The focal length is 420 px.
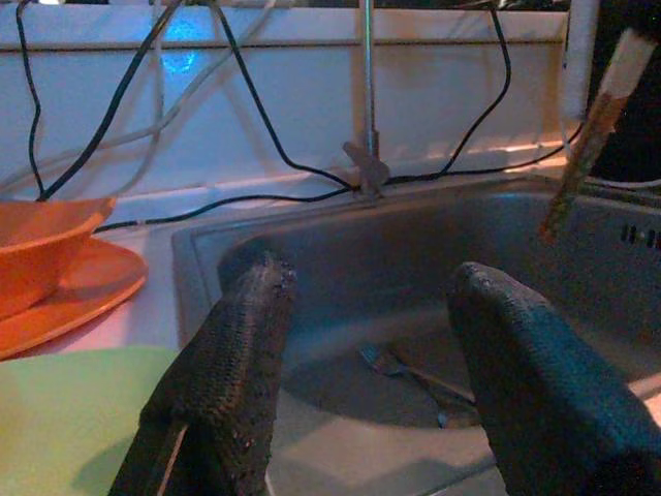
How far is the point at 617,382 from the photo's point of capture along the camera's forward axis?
0.061m

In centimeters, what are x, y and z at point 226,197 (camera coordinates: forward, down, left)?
(53.8, -6.6, 13.7)

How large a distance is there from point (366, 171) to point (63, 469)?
0.439 metres

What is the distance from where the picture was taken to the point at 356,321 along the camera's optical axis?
1.768 ft

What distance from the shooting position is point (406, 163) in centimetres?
63.2

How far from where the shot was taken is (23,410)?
7.31 inches

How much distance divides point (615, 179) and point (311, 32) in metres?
0.440

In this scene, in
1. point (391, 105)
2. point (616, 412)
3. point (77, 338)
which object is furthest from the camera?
point (391, 105)

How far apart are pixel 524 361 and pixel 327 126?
53.0cm

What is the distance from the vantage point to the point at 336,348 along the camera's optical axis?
51.8 cm

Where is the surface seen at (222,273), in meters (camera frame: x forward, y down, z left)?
(0.390, 0.023, 0.103)

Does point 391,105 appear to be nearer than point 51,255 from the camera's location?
No

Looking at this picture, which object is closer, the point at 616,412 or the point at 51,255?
the point at 616,412

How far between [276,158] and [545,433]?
525 mm

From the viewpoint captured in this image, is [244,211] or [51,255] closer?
[51,255]

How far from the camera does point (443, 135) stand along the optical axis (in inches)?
25.23

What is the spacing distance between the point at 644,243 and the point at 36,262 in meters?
0.576

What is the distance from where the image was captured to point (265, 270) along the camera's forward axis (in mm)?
95

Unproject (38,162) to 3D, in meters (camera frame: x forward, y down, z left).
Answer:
(0.441, -0.092, 0.313)

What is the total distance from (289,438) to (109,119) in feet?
1.178

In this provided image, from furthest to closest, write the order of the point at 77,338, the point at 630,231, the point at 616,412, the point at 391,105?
the point at 391,105 → the point at 630,231 → the point at 77,338 → the point at 616,412

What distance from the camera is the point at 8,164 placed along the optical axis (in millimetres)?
432

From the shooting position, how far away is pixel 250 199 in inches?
21.51
